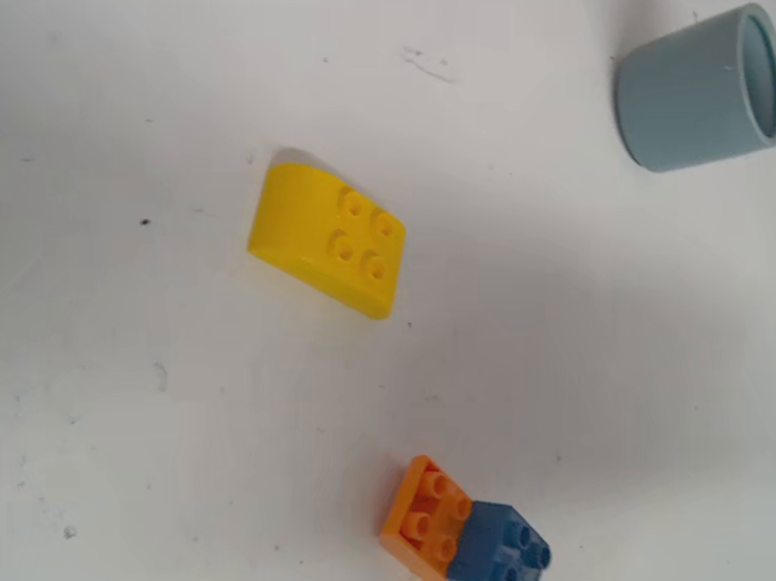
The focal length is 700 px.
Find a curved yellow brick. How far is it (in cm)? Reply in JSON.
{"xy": [329, 241], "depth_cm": 25.1}
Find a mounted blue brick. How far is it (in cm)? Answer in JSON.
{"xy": [500, 560], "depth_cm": 27.1}
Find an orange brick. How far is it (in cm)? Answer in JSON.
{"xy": [420, 522], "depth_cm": 27.1}
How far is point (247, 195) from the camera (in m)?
0.253
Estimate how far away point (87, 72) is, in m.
0.217
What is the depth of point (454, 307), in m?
0.324
